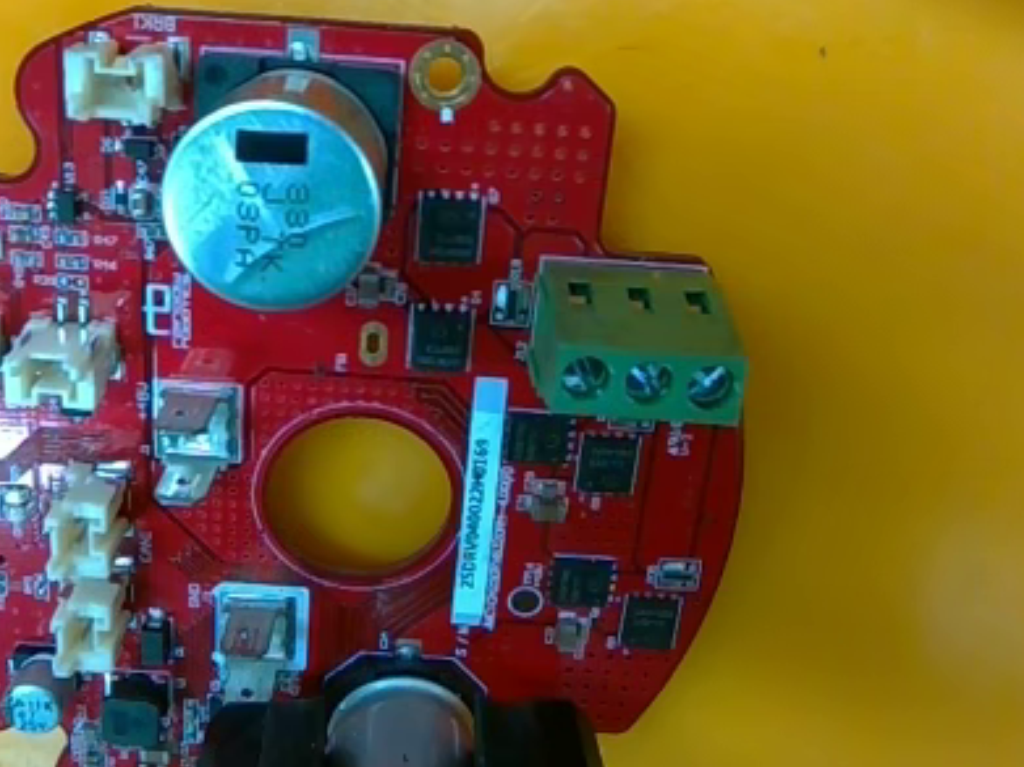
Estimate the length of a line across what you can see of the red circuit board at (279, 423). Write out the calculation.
Physical span ≈ 6.9 cm
Edge pixels: (162, 10), (347, 662)
Span in pixels = √((347 − 162)² + (662 − 10)²) = 678 px
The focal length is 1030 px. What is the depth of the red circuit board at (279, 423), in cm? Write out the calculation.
Depth = focal length × physical span ÷ span in pixels = 1030 × 6.9 ÷ 678 = 10.5 cm
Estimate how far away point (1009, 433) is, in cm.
9.8
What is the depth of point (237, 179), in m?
0.086
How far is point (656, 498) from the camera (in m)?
0.103
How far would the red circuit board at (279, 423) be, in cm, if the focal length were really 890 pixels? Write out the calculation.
Depth = focal length × physical span ÷ span in pixels = 890 × 6.9 ÷ 678 = 9.1 cm
